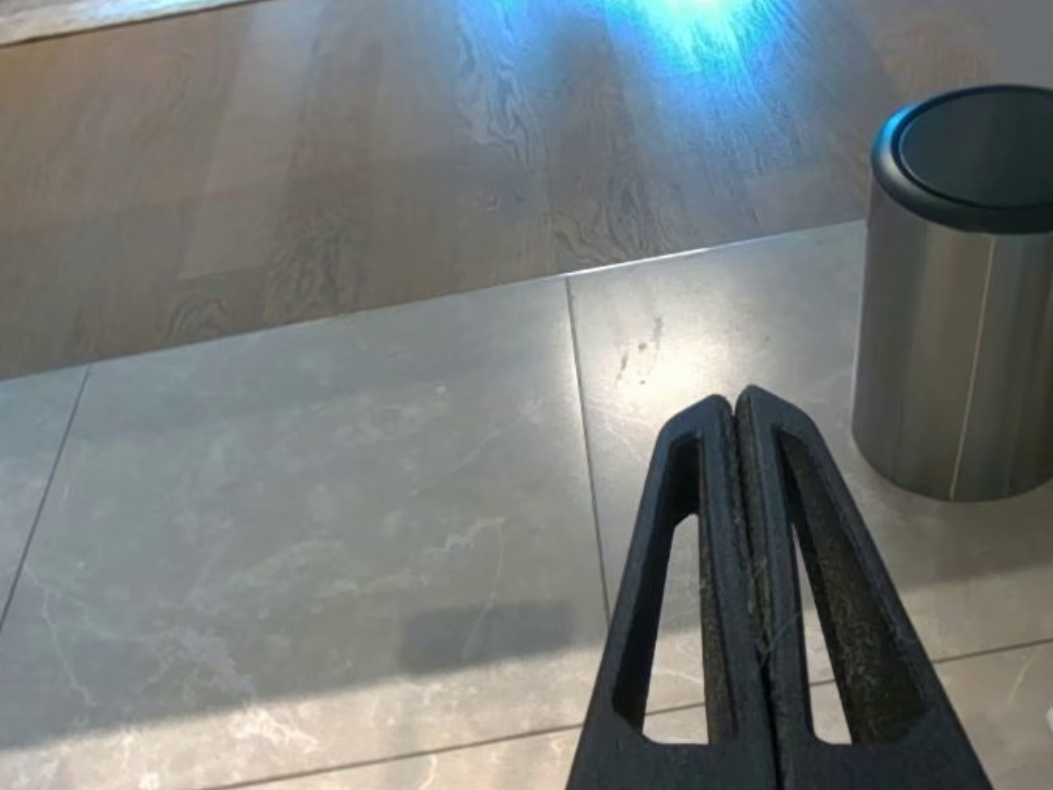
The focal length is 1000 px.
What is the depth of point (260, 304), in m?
1.254
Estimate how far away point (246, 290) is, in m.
1.277
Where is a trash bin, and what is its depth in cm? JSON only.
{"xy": [1007, 161], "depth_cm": 77.4}
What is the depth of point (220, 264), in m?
1.319
